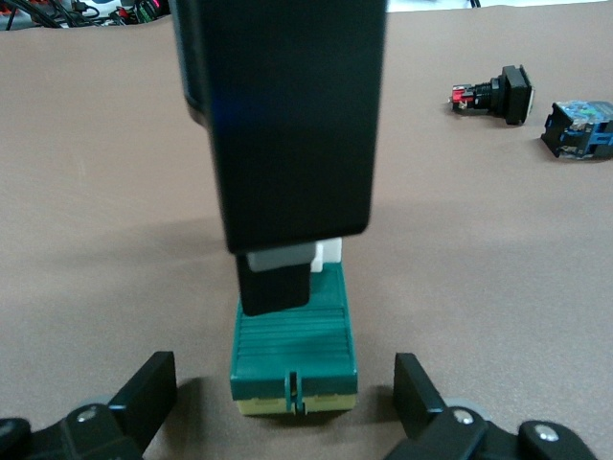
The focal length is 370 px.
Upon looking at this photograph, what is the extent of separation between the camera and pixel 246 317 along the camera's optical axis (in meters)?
0.139

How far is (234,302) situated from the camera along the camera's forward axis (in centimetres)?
18.3

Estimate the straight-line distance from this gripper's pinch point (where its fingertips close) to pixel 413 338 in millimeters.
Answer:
59

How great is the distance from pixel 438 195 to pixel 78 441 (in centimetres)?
22.4

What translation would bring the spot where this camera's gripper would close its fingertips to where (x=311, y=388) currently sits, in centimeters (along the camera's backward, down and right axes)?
(3.9, -1.0, 1.1)

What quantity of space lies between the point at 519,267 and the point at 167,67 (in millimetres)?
434

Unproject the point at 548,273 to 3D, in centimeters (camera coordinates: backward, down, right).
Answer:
(-19.2, 2.1, 12.5)

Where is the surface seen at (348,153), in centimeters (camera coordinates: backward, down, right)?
(-8.1, -1.7, 0.8)

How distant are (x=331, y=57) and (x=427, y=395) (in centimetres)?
10.3

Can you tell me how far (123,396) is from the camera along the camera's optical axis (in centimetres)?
11.7

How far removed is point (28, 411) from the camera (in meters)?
0.145

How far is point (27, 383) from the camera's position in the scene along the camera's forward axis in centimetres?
15.3

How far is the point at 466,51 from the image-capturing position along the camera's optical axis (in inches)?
18.49

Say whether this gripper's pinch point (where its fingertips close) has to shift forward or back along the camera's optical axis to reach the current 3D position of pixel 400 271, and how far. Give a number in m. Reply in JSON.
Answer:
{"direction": "forward", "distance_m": 0.032}

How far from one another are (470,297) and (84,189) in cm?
25.6

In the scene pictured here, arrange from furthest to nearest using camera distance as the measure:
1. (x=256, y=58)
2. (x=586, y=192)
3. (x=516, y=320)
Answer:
(x=586, y=192)
(x=516, y=320)
(x=256, y=58)

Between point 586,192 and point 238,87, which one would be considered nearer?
point 238,87

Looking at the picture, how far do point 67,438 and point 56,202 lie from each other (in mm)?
199

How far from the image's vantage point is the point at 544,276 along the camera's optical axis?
0.191m

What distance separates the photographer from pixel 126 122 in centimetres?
33.6

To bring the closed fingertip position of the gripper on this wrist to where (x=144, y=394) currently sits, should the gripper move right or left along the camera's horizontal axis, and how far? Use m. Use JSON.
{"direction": "left", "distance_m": 0.044}

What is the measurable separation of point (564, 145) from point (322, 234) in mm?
269

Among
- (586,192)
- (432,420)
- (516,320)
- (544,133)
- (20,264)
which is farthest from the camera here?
(544,133)

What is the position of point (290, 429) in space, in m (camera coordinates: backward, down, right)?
(-0.138, 0.073, -0.007)

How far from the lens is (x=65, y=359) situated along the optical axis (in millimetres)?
161

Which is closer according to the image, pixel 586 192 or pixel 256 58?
pixel 256 58

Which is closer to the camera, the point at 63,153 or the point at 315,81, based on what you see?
the point at 315,81
